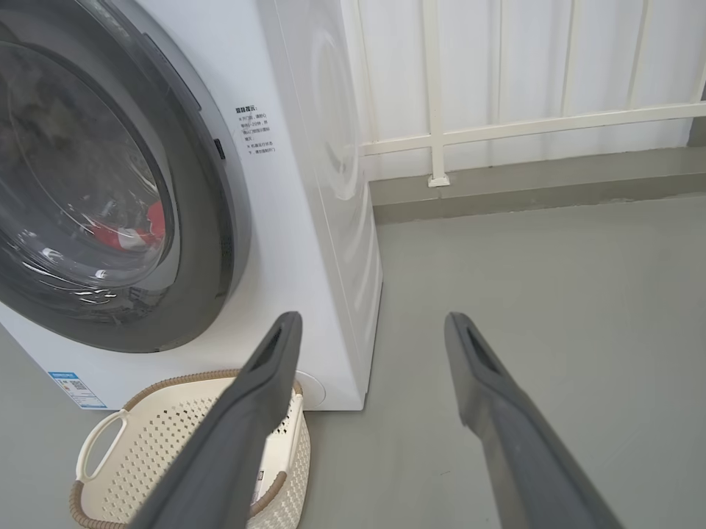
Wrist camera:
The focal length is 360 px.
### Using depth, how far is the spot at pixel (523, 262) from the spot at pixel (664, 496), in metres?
Best guess: 0.615 metres.

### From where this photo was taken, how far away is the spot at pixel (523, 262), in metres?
Roughly 0.961 metres from the viewpoint.

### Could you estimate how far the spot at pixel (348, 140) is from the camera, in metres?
Maybe 0.677 metres.

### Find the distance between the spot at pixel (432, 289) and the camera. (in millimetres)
Maybe 931 millimetres.

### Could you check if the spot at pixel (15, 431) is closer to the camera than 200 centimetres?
yes

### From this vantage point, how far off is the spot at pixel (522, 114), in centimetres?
Close to 127.0 centimetres.

